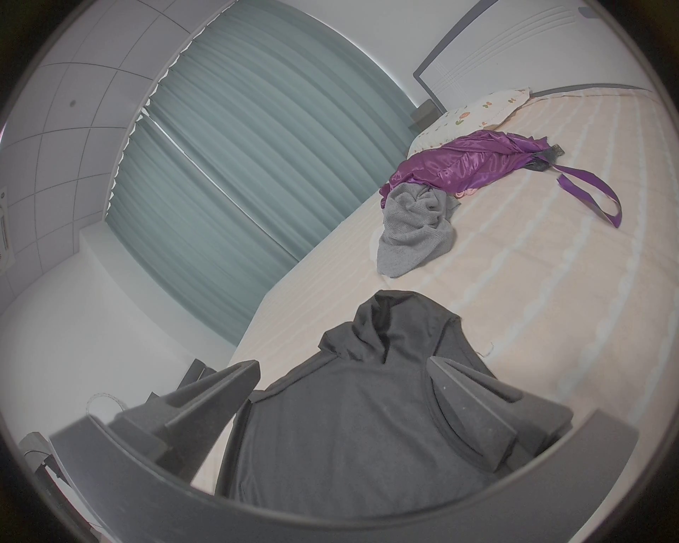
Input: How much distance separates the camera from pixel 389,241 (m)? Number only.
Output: 0.348
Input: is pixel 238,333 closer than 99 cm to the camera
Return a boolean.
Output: False
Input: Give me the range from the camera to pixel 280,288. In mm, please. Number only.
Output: 1210
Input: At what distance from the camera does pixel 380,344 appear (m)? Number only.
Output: 0.238
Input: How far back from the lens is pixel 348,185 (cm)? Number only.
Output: 142.2
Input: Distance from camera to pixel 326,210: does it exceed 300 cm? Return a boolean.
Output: False
